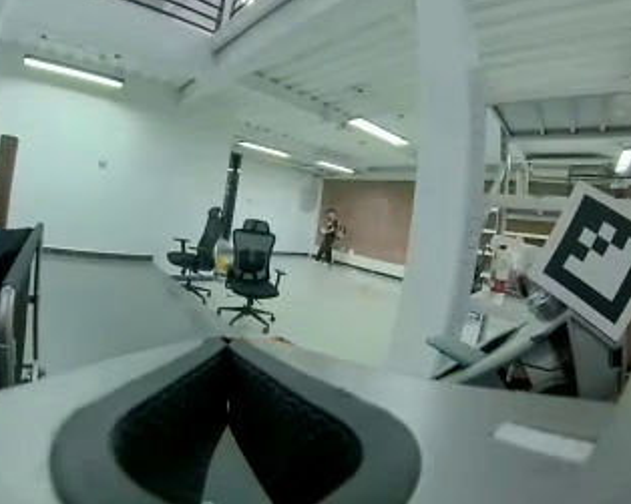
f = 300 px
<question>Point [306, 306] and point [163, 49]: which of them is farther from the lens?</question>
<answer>Point [306, 306]</answer>
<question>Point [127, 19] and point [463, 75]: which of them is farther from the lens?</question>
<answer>Point [127, 19]</answer>
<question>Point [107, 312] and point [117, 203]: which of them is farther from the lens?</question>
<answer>Point [117, 203]</answer>
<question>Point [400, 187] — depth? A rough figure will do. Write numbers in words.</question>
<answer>Five hundred fifty-three centimetres</answer>
